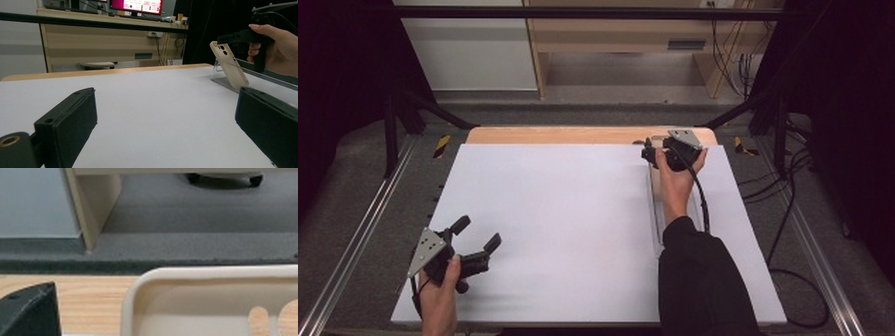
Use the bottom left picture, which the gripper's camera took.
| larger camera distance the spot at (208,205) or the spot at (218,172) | spot at (208,205) |
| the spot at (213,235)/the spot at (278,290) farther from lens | spot at (213,235) |
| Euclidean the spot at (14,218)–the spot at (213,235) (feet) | 3 |
